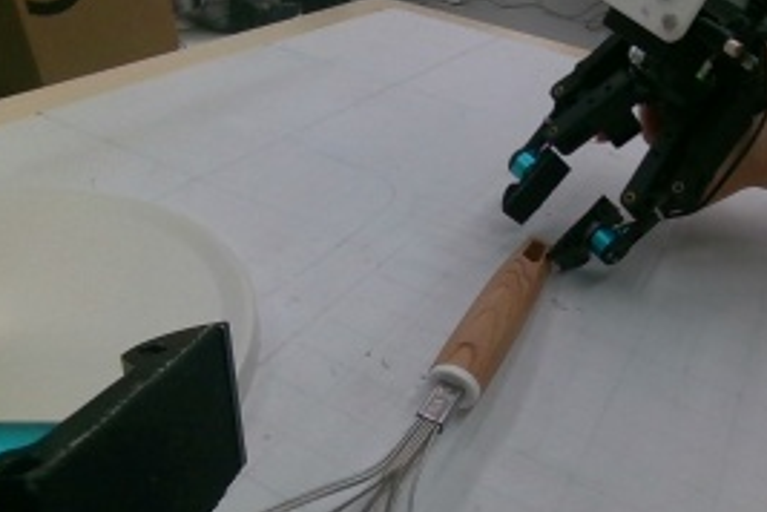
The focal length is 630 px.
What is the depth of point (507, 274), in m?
0.281
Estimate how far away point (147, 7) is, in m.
1.792
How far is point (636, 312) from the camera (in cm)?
30.5
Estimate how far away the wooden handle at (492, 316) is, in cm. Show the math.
Physical span ≈ 2.1 cm
Edge pixels: (473, 304), (517, 332)
Apparent span = sqrt((517 - 473)^2 + (332 - 304)^2) = 52 px
Depth = focal length * physical span / apparent span = 630 * 2.1 / 52 = 25.4 cm
